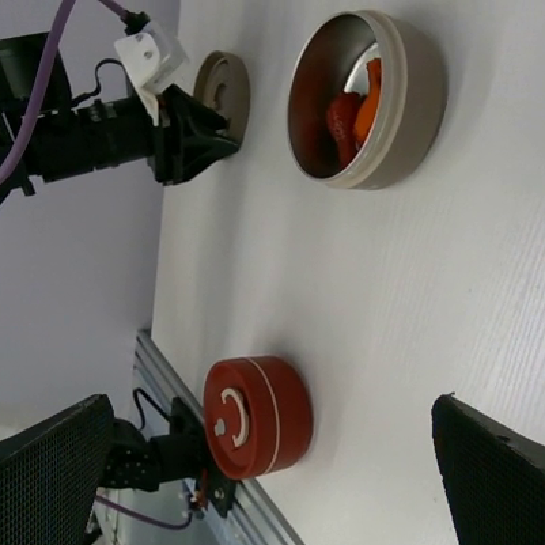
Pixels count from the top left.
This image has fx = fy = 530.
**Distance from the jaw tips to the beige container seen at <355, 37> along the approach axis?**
Approximately 31.9 cm.

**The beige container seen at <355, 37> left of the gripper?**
no

